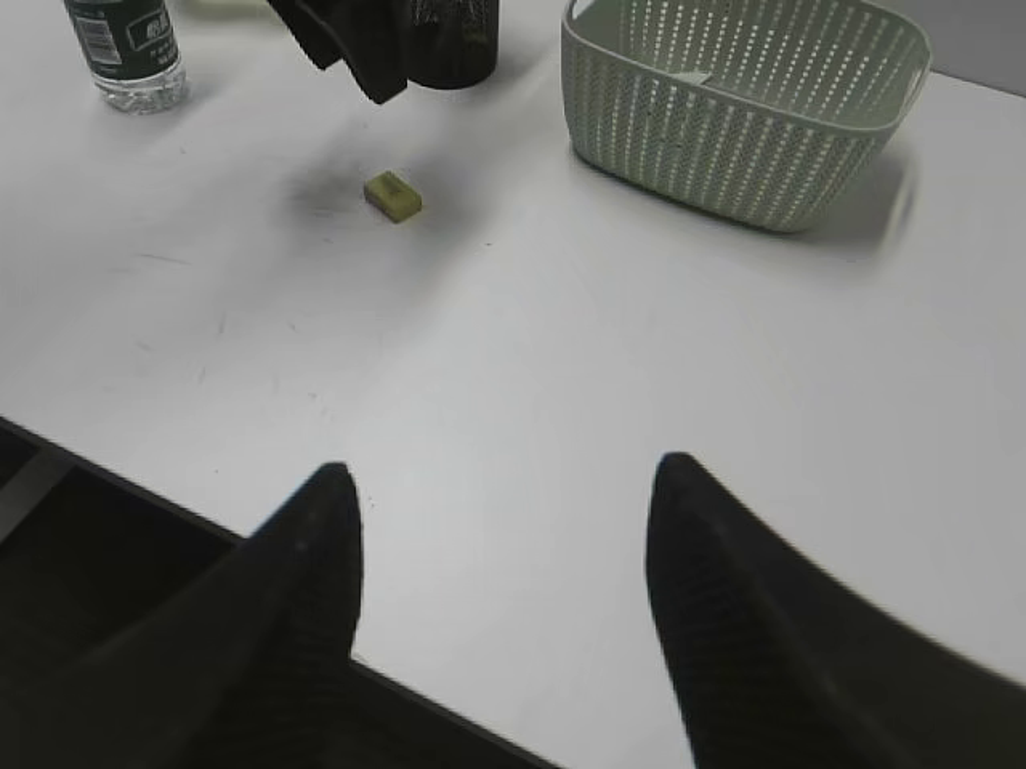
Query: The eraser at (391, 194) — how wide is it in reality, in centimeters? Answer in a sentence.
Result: The width across the eraser at (391, 194) works out to 2.5 centimeters.
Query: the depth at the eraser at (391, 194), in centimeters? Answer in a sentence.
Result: The eraser at (391, 194) appears at a camera distance of 48.2 centimeters.
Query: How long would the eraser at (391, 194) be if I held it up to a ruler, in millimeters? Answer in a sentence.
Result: The object referred to as the eraser at (391, 194) is roughly 36 millimeters long.
